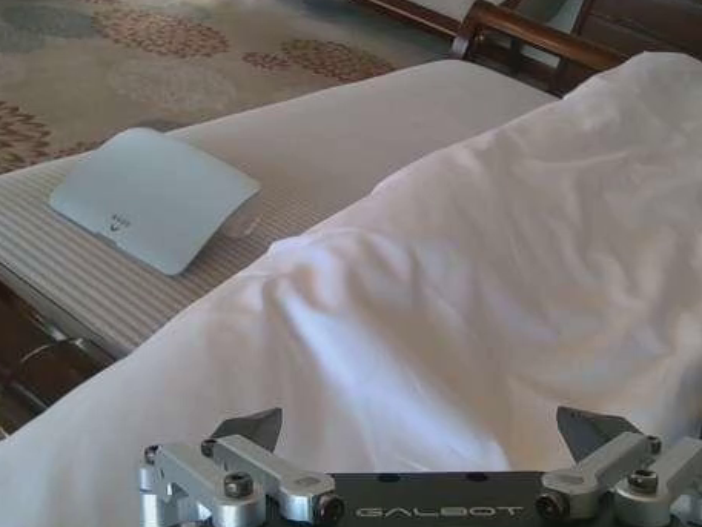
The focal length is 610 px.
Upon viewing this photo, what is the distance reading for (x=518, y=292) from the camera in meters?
0.421

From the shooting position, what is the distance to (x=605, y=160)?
2.198 feet

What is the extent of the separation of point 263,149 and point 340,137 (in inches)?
6.12

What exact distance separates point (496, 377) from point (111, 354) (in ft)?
0.753

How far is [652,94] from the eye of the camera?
103.4 cm

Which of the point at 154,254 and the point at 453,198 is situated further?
the point at 154,254

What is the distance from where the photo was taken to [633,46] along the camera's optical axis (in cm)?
273.1

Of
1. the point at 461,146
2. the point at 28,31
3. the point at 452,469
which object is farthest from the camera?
the point at 28,31

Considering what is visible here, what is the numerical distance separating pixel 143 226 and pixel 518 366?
435mm

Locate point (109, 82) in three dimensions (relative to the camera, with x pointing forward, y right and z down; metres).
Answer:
(2.044, -0.784, -0.591)

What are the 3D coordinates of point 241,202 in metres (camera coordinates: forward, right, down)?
(0.662, -0.115, -0.066)

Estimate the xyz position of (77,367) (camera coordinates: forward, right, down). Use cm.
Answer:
(33.8, -14.8, 5.7)

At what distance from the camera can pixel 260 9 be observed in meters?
3.121

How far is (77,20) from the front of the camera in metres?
2.418

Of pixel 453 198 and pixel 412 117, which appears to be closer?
pixel 453 198

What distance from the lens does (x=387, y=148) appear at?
102.1 cm

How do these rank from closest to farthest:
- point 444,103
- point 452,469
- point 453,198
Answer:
point 452,469
point 453,198
point 444,103

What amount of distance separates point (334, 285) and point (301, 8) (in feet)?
10.825

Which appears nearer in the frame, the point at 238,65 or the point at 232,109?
the point at 232,109

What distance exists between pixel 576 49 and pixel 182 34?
66.54 inches

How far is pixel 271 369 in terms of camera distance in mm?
294

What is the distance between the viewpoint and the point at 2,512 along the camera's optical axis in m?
0.207

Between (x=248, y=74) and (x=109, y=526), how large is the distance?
2.346 m
